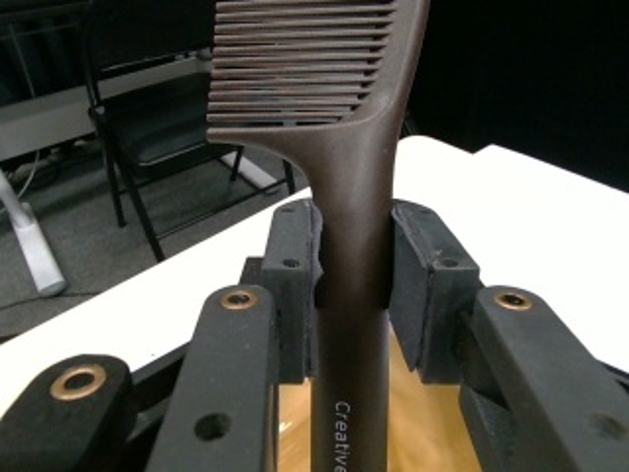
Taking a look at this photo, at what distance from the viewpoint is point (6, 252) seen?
1353 mm

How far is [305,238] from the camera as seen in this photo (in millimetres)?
89

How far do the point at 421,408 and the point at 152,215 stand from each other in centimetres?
142.2

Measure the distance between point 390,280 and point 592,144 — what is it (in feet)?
3.633

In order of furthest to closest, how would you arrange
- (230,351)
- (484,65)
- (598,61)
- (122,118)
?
(484,65)
(122,118)
(598,61)
(230,351)

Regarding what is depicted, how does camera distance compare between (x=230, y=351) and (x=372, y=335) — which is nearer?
(x=230, y=351)

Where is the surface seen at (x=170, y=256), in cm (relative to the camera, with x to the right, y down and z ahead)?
(-43.2, 6.2, 128.6)

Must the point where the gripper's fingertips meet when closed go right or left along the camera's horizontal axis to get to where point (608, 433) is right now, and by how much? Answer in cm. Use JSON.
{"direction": "right", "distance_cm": 2.3}

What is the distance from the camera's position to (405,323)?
0.302ft

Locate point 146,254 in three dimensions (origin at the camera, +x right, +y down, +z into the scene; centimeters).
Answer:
(-51.9, 5.8, 132.6)

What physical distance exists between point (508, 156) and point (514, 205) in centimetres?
9.0

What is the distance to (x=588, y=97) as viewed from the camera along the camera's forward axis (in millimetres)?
950

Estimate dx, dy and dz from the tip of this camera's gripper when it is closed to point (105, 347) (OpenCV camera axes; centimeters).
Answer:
(-16.1, 7.7, 19.4)

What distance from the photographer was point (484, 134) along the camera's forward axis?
123.7cm

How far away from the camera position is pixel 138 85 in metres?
1.277

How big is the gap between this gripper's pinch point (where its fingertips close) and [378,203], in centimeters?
1.6

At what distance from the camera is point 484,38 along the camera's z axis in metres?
1.124

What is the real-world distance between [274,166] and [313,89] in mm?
1573

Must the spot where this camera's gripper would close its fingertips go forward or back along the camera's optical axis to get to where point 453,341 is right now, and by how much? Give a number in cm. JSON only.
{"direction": "back", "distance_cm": 3.0}

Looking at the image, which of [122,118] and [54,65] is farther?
[54,65]

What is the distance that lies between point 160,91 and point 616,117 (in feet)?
3.695

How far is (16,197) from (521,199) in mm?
1487

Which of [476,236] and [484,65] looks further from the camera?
[484,65]

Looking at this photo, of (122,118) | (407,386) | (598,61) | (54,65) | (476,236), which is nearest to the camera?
(407,386)

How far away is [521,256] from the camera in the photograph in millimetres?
326

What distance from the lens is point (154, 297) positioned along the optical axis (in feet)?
1.114

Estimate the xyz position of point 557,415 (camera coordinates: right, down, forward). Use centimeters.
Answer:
(2.9, 2.2, 5.0)
